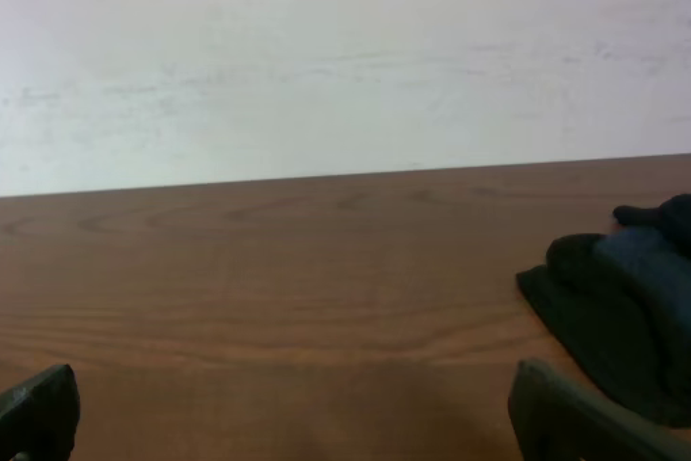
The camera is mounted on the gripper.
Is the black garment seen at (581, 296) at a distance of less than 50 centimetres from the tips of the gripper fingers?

Yep.

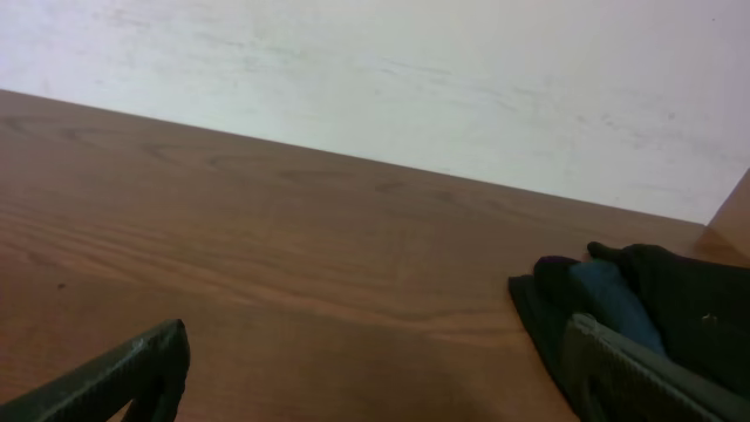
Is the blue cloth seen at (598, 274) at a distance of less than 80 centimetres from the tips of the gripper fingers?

Yep.

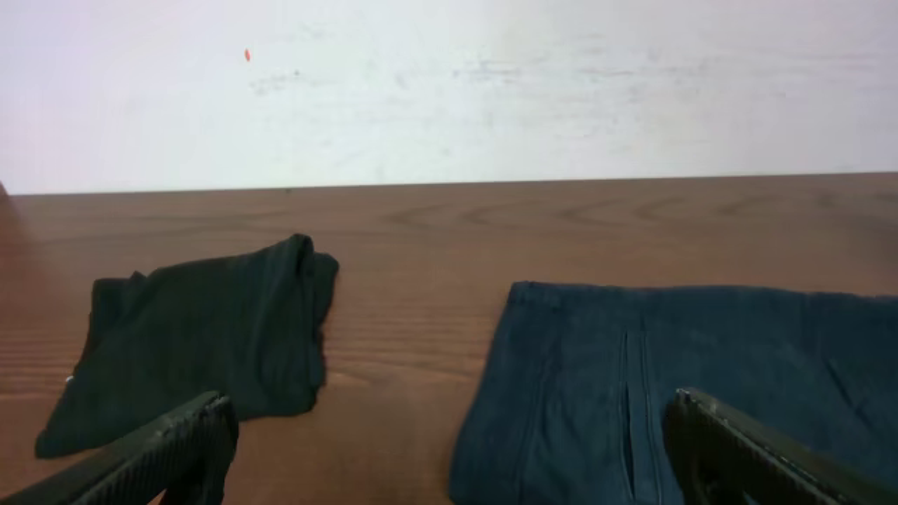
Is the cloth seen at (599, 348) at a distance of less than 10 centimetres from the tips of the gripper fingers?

Nope.

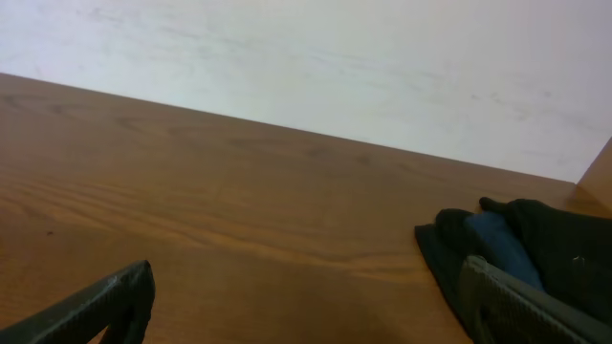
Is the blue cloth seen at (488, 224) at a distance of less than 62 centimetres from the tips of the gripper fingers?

Yep.

